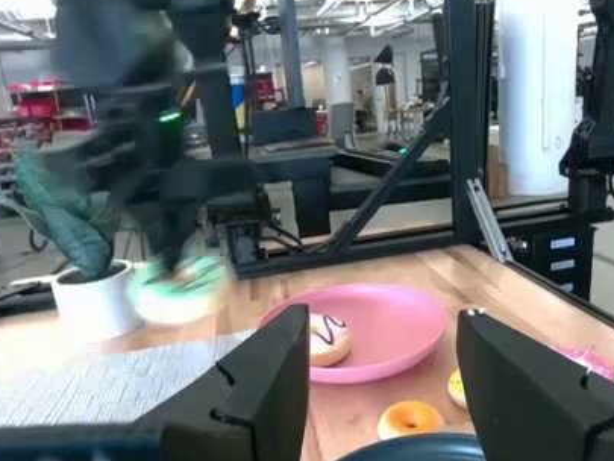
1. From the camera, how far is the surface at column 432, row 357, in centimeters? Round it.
46
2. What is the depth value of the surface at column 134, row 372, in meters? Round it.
0.50
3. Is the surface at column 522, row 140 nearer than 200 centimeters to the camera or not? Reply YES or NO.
NO.
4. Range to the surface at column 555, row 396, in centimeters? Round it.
7
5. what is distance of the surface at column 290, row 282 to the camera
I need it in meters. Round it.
0.69
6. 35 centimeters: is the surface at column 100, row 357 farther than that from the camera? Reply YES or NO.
YES.
